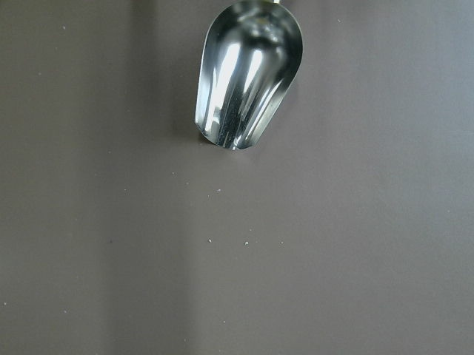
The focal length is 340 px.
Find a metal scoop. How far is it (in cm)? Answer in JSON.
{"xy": [252, 53], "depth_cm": 34.9}
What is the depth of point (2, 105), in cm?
37.1
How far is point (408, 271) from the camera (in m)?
0.368
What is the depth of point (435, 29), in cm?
37.5
